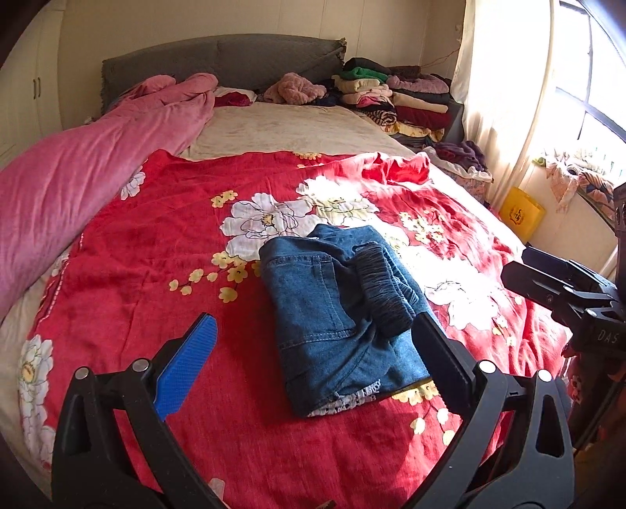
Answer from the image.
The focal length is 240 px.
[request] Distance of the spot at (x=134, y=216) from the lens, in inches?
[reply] ~13.4 in
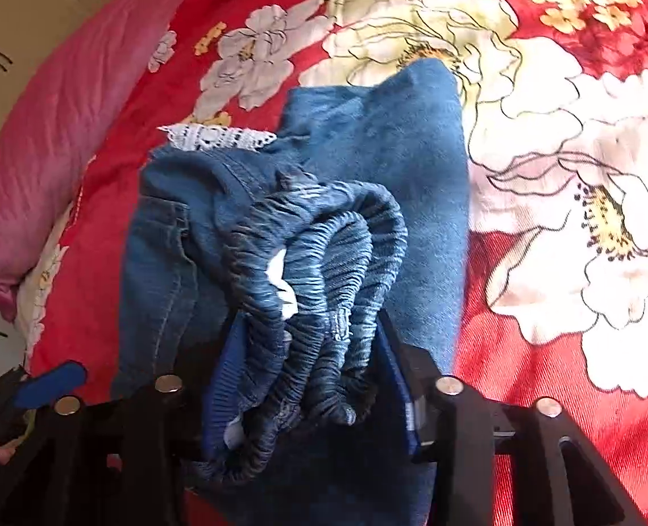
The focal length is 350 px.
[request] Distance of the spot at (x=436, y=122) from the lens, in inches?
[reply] ~5.1 in
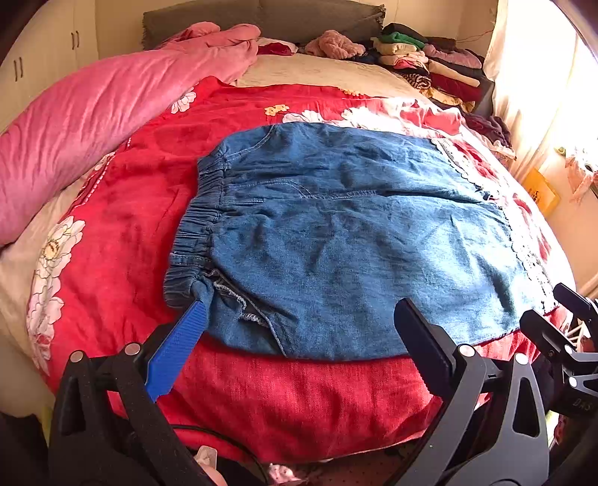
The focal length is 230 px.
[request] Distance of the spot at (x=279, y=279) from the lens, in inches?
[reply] ~7.2 in
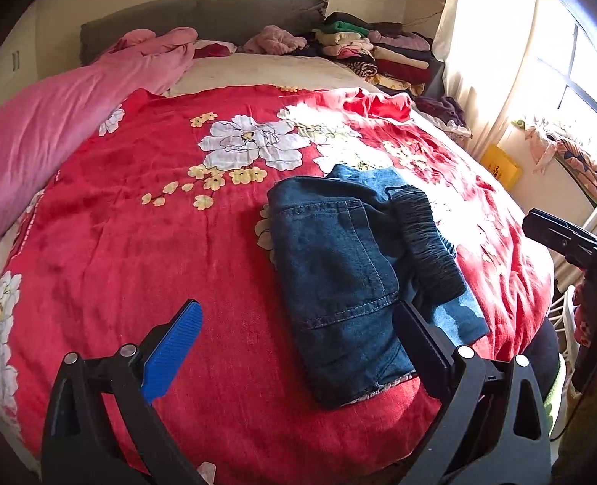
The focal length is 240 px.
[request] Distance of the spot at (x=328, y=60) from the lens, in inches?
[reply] ~49.4 in
